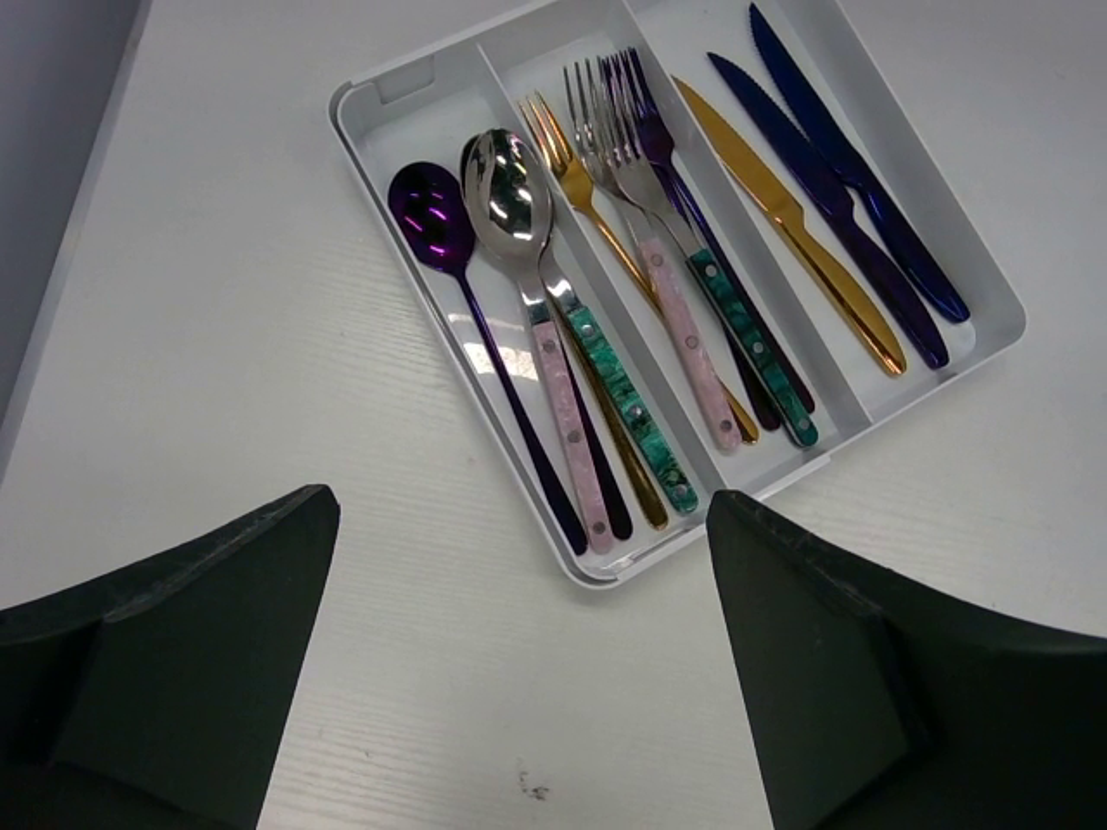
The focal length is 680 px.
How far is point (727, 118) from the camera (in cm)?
37.4
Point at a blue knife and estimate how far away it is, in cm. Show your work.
Location: (789, 142)
Opposite edges: (735, 64), (948, 362)
Apparent size = √((948 - 735)² + (362 - 64)²) = 366 px
Actual size ≈ 20.2 cm
Depth = focal length × actual size / apparent size = 680 × 20.2 / 366 = 37.5 cm
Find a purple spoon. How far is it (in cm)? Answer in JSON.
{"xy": [424, 194], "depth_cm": 32.8}
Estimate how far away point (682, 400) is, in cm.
34.7
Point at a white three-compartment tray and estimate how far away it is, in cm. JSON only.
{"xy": [417, 108], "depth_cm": 35.4}
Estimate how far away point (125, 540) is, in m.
0.32
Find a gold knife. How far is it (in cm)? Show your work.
Location: (748, 168)
Opposite edges: (680, 80), (905, 369)
Apparent size = √((905 - 680)² + (369 - 80)²) = 366 px
Actual size ≈ 20.0 cm
Depth = focal length × actual size / apparent size = 680 × 20.0 / 366 = 37.2 cm
